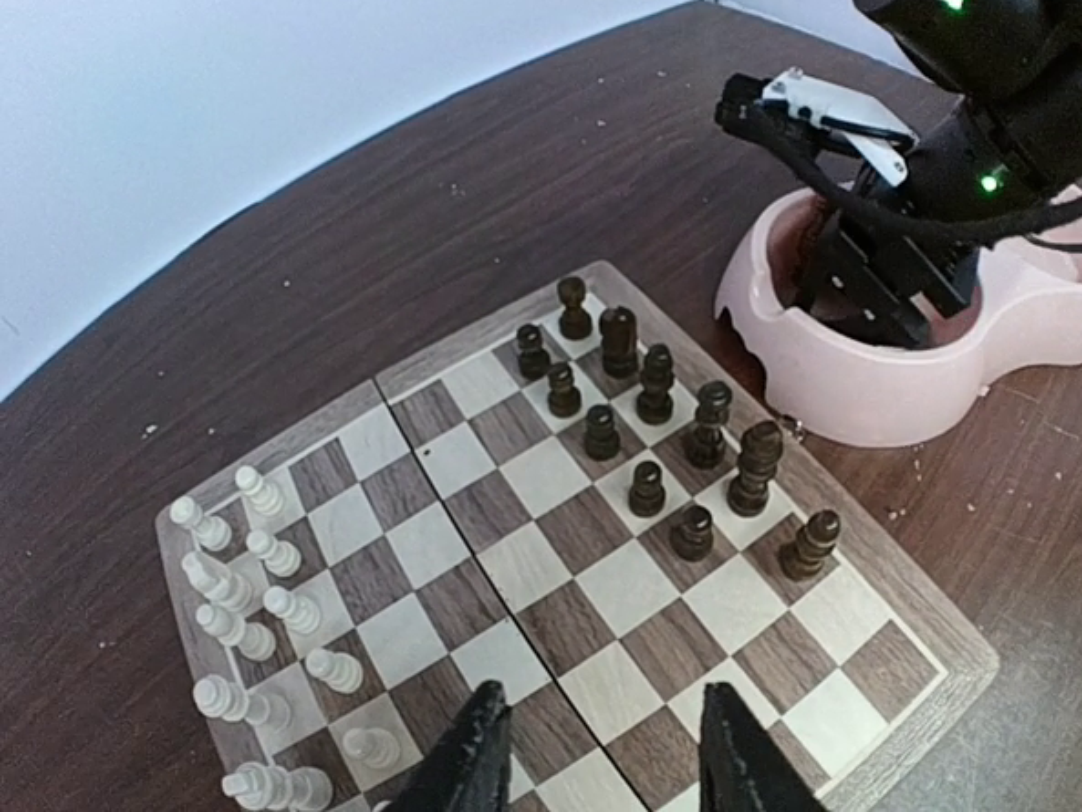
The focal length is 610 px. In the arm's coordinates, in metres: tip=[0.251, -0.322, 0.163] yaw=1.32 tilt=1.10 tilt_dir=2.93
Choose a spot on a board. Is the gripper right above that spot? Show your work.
Board: at (548, 566)
Spot straight below the gripper: (626, 759)
Error right in the picture: about -0.031 m
Error up in the picture: about 0.075 m
Picture right, in the arm's axes = (cos(yaw), sin(yaw)) = (cos(1.32), sin(1.32)) = (0.248, 0.969)
Picture up, in the arm's axes = (-sin(yaw), cos(yaw)) = (-0.969, 0.248)
Move = error right * picture right + error up * picture up = -0.031 * (0.248, 0.969) + 0.075 * (-0.969, 0.248) = (-0.080, -0.011) m
Target = tip + move = (0.251, -0.322) + (-0.080, -0.011) = (0.171, -0.333) m
Length of the move = sqrt((-0.080)^2 + (-0.011)^2) = 0.081 m
Lined up (within 0.02 m)? 0.081 >= 0.02, so no
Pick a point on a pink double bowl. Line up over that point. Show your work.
Pink double bowl: at (878, 402)
Spot straight below the gripper: (626, 759)
Error right in the picture: about 0.119 m
Error up in the picture: about 0.144 m
Picture right, in the arm's axes = (cos(yaw), sin(yaw)) = (cos(1.32), sin(1.32)) = (0.248, 0.969)
Picture up, in the arm's axes = (-sin(yaw), cos(yaw)) = (-0.969, 0.248)
Move = error right * picture right + error up * picture up = 0.119 * (0.248, 0.969) + 0.144 * (-0.969, 0.248) = (-0.110, 0.151) m
Target = tip + move = (0.251, -0.322) + (-0.110, 0.151) = (0.141, -0.171) m
Length of the move = sqrt((-0.110)^2 + 0.151^2) = 0.187 m
Lined up before the move (within 0.02 m)? 0.187 >= 0.02, so no
